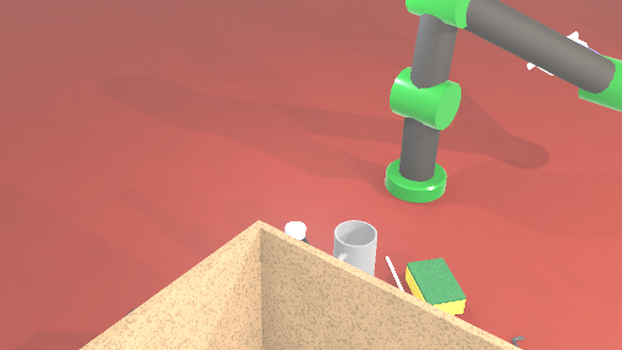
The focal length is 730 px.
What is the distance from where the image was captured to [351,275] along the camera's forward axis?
34.72 inches

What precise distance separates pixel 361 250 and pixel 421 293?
0.385 ft

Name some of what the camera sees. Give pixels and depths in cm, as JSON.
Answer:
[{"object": "sponge", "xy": [435, 285], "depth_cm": 114.1}]

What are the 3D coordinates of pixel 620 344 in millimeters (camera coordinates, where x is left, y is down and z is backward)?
(-465, 255, -1088)

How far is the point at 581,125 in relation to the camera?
1.649 meters

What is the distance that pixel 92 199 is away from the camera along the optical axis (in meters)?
1.371

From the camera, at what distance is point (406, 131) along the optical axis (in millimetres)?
1342

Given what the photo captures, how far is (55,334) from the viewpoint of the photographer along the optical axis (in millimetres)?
1091

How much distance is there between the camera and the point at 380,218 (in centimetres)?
134.1

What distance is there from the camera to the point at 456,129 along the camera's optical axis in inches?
63.83

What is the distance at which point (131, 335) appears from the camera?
2.683 feet

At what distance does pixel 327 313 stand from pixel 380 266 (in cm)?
30.1

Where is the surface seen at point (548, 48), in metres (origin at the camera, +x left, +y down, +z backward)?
(-0.412, -0.219, -1.253)
